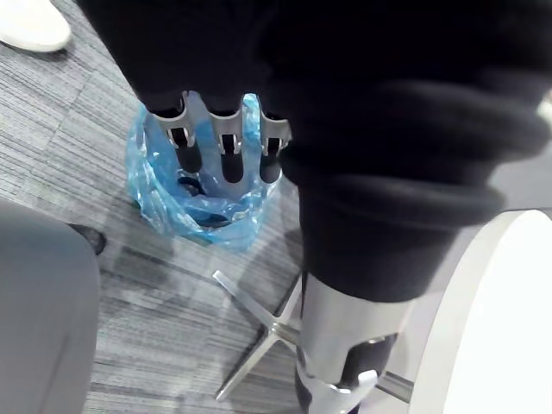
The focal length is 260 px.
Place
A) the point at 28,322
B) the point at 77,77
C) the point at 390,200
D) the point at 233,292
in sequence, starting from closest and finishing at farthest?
the point at 390,200 → the point at 28,322 → the point at 77,77 → the point at 233,292

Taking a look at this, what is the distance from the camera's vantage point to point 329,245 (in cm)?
7.1

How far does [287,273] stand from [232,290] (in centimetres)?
18.0

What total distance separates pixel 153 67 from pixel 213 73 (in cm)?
1.9

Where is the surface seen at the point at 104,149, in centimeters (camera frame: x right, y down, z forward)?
(-34.3, -12.4, 50.6)

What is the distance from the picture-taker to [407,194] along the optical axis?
0.181ft

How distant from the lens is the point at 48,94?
1.507 feet

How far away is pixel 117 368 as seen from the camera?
0.53m

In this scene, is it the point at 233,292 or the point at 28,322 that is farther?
the point at 233,292

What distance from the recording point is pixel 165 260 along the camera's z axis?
57.1 centimetres

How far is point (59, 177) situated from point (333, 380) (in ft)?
1.89

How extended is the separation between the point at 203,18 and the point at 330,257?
6.4 centimetres

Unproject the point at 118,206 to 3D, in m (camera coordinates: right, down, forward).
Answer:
(-0.325, -0.016, 0.519)

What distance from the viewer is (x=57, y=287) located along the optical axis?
149mm

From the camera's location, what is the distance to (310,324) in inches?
3.61

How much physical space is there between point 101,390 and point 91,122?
1.694 feet

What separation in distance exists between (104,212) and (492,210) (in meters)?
0.59

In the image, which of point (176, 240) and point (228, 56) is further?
point (176, 240)

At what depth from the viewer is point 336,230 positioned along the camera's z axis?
0.221 feet

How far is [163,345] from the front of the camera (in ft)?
1.88

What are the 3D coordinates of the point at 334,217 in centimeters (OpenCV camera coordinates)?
(1.3, 0.1, 6.6)

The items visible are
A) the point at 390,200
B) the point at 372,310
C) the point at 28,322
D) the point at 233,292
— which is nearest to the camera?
the point at 390,200

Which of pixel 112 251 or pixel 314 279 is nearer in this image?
pixel 314 279
